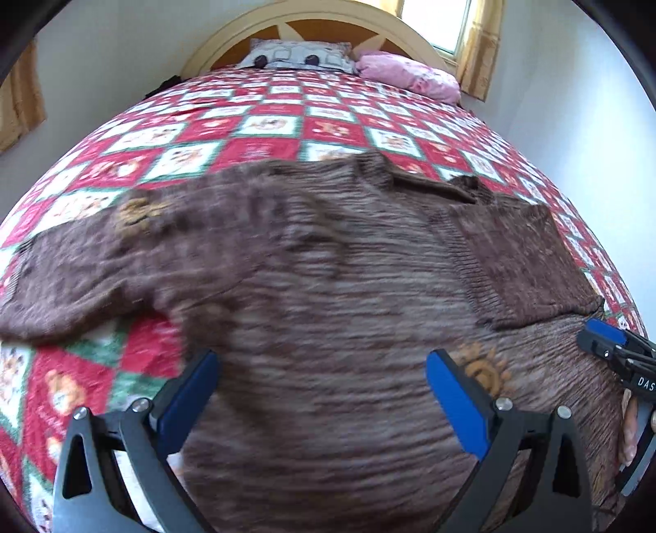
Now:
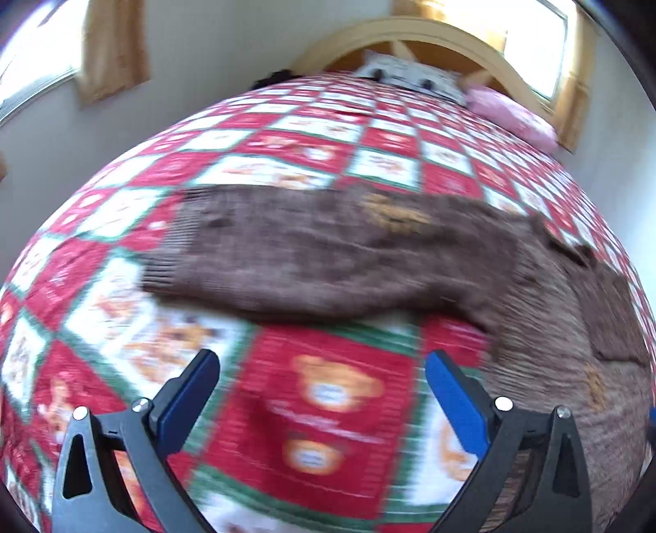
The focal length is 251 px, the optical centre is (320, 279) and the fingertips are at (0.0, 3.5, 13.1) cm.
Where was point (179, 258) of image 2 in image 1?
[4, 308]
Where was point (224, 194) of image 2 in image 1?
[39, 241]
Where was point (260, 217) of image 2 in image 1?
[49, 256]
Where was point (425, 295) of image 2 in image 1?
[108, 303]
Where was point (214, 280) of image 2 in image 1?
[12, 320]
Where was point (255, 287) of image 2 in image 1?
[27, 320]
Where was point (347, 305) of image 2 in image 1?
[61, 324]
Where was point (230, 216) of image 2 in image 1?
[34, 262]
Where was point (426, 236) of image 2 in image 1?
[155, 230]
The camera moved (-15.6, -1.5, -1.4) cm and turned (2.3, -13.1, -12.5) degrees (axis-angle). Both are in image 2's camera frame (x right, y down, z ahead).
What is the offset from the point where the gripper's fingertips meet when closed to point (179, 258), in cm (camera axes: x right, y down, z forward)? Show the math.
Same point in image 1: (4, 308)
Lens distortion: too large to triangulate
Depth ≈ 15.1 cm
Right of the camera ≈ -9.6 cm
Down from the camera ≈ -1.4 cm
From the fingertips = (right, down, depth) − fingertips = (-9.6, -1.4, 15.1) − (0.0, 3.5, 13.1) = (-9.6, -4.9, 2.0) cm
Between the fingers? no
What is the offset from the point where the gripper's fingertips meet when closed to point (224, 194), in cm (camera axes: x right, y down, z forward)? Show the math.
Same point in image 1: (39, 241)
Lens distortion: too large to triangulate
Depth ≈ 20.8 cm
Right of the camera ≈ -8.8 cm
Down from the camera ≈ -7.8 cm
From the fingertips = (right, down, depth) − fingertips = (-8.8, -7.8, 20.8) − (0.0, 3.5, 13.1) = (-8.8, -11.3, 7.7) cm
Between the fingers? no
